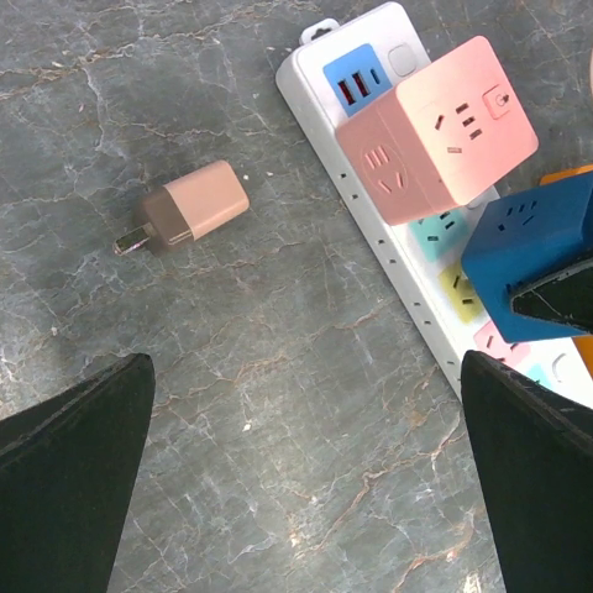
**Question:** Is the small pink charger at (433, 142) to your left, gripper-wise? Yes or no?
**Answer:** No

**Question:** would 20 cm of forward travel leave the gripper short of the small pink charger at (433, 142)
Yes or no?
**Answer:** No

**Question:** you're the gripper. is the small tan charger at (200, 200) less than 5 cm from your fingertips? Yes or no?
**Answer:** No

